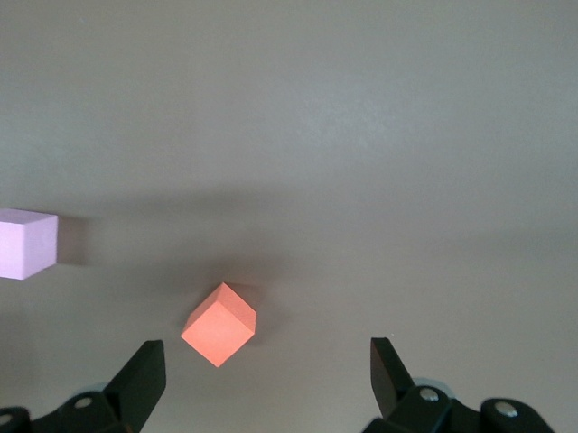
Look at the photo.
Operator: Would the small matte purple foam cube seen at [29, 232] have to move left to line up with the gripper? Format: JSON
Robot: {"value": false}
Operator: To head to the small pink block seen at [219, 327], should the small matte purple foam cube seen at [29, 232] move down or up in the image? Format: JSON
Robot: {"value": "down"}
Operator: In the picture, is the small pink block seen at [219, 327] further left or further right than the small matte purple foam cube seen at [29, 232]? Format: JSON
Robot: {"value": "right"}
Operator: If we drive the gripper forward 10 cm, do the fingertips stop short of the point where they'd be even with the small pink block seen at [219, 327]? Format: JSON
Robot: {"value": true}
